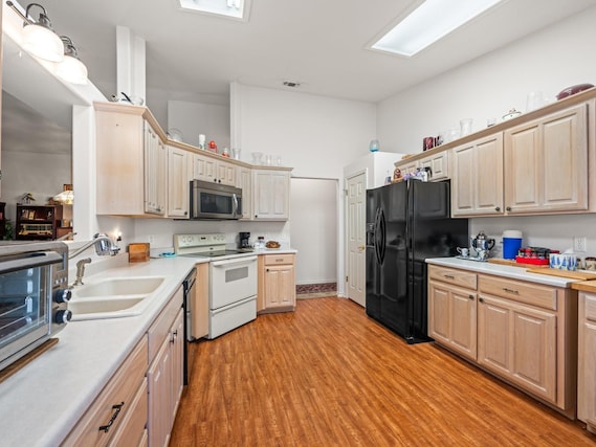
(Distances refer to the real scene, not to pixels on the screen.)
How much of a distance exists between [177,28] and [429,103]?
3314 millimetres

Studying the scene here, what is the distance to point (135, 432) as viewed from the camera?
1.05m

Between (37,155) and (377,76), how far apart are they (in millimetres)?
4638

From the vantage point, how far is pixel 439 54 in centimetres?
335

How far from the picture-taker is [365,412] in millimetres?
1912

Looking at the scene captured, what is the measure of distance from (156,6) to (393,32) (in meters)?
2.46

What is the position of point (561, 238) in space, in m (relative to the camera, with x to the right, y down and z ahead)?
(2.31, 0.13, 2.43)

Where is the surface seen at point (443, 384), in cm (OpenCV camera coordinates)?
(116, 129, 223)

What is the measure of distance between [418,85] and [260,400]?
4.48 meters

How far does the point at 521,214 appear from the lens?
247 cm

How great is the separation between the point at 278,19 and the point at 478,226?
3093 millimetres

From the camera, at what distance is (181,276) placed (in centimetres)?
203

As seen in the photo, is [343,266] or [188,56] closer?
[188,56]

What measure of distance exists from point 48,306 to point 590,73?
385 cm

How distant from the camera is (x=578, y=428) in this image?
1761 mm

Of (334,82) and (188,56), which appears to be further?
(334,82)

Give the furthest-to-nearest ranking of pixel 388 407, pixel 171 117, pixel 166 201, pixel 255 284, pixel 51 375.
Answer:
pixel 171 117 > pixel 255 284 > pixel 166 201 > pixel 388 407 > pixel 51 375

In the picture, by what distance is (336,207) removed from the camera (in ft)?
16.2

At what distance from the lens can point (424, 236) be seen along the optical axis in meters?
3.03

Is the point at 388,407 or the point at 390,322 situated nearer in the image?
the point at 388,407

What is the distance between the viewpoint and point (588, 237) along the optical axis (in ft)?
7.43

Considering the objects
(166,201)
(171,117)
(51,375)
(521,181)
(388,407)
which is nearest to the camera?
(51,375)

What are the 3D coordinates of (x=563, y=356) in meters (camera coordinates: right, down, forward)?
(1.73, 0.87, 1.82)
